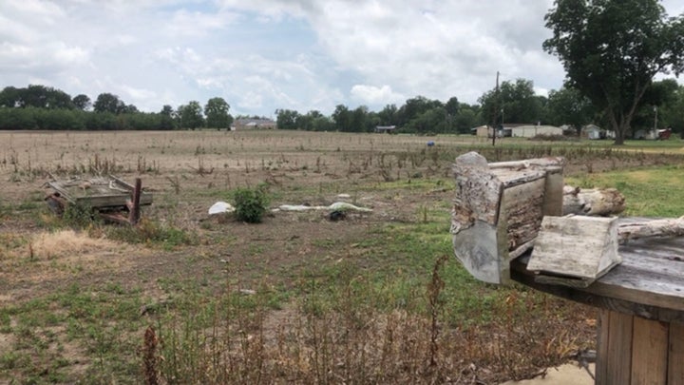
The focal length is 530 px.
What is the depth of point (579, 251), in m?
1.83
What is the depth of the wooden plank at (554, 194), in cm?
211.1
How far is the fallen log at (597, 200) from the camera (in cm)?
272.5
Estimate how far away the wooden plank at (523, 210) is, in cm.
197.4
